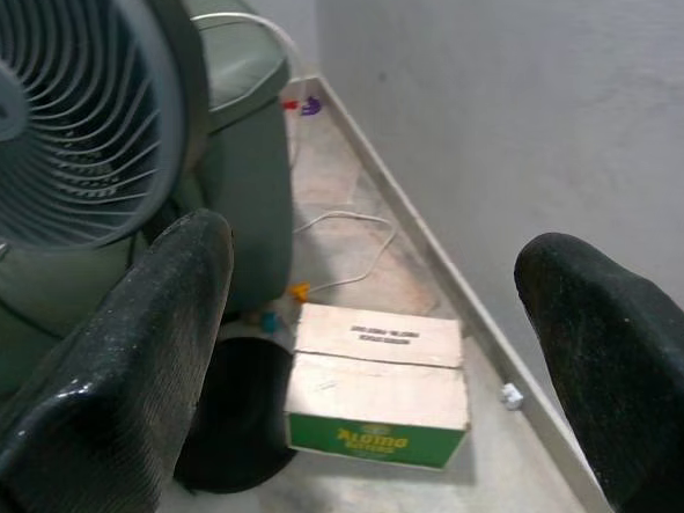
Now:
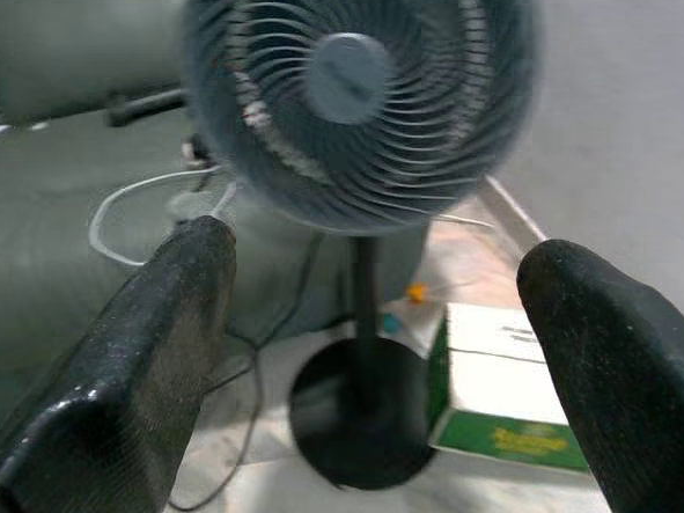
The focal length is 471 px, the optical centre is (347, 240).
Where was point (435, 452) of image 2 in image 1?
[294, 452]
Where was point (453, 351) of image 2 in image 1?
[298, 353]
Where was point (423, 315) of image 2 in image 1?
hidden
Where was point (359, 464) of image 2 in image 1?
[214, 468]
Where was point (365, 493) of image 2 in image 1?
[218, 497]
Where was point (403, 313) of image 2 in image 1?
[285, 312]
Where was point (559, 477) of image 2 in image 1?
[414, 474]
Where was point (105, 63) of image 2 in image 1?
out of view
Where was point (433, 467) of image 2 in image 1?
[291, 467]
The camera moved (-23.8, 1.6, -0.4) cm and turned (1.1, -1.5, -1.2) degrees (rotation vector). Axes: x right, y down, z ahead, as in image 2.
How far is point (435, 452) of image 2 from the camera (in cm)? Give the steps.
Same point in image 1: (294, 452)
Lens distortion: small
Without the rotation = (294, 452) rotated by (-1.1, 1.5, 1.2) degrees = (301, 461)
Disparity in x = 301 - 435 = -134 px
Pixels from centre = 301 - 347 = -46 px
Depth = (focal length · move right - pixels from centre · move ahead) / disparity = (471 · (-23.8) - (-46) · (-0.4)) / (-134) = (-11209.8 - 18.4) / (-134) = -11228.2 / (-134) = 83.8 cm
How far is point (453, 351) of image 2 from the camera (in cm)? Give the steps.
Same point in image 1: (298, 353)
Lens distortion: small
Without the rotation = (298, 353) rotated by (-1.1, 1.5, 1.2) degrees = (308, 361)
Disparity in x = 308 - 453 = -145 px
Pixels from centre = 308 - 347 = -39 px
Depth = (focal length · move right - pixels from centre · move ahead) / disparity = (471 · (-23.8) - (-39) · (-0.4)) / (-145) = (-11209.8 - 15.6) / (-145) = -11225.4 / (-145) = 77.4 cm
